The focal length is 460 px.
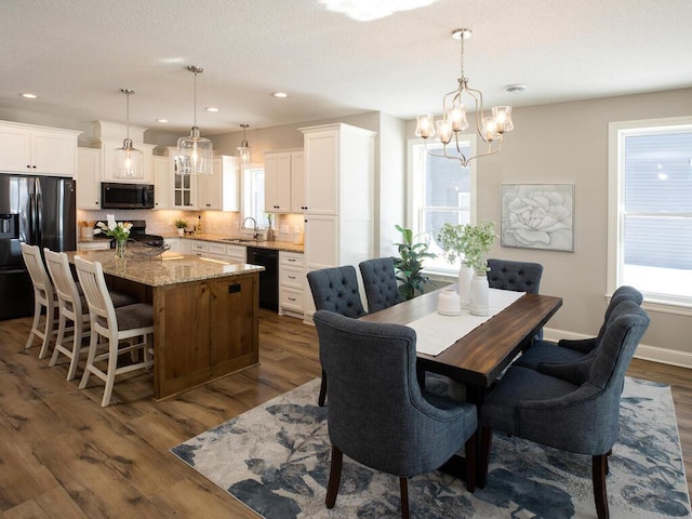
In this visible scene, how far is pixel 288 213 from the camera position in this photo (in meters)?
6.35

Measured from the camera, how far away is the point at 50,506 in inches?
85.4

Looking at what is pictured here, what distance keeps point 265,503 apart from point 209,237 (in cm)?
565

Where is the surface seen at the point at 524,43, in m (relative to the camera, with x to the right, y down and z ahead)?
(1.25, -1.51, 3.21)

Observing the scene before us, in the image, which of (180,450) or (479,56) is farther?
(479,56)

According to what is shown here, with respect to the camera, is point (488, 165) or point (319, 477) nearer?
point (319, 477)

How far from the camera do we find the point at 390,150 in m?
5.66

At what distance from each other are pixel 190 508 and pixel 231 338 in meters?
1.74

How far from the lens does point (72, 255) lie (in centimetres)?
455

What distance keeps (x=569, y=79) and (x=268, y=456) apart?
12.6ft

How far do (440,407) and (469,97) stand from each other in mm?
3660

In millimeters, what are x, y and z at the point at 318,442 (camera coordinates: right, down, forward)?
(-167, 1110, 2781)

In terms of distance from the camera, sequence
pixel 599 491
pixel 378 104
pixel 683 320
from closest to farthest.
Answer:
pixel 599 491 < pixel 683 320 < pixel 378 104

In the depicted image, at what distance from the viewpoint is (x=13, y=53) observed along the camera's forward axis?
358 centimetres

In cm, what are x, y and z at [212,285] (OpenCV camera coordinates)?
(-104, 21, 358)

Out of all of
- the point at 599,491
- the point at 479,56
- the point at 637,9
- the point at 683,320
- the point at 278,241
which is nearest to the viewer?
the point at 599,491

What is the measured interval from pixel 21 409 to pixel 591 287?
200 inches

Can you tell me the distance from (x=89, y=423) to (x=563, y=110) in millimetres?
5027

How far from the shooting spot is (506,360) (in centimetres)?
229

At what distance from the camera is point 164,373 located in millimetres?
3330

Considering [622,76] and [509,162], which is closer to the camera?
[622,76]

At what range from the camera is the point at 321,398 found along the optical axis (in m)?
3.28

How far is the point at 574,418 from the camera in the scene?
6.64 feet
